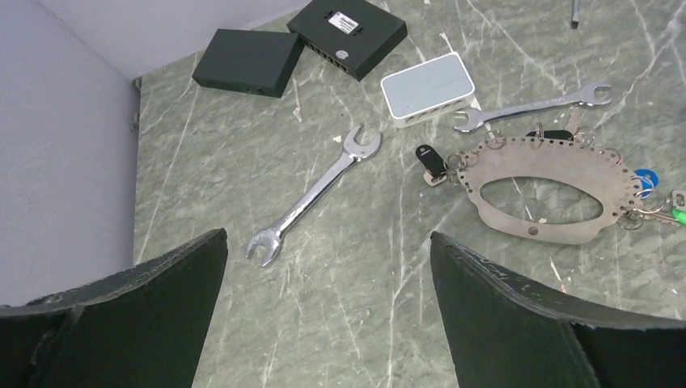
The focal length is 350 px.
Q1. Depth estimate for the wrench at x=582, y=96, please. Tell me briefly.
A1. Looking through the camera, the wrench at x=582, y=96 is about 39.3 centimetres away.

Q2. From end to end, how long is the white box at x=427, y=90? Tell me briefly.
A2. The length of the white box at x=427, y=90 is about 10.3 centimetres.

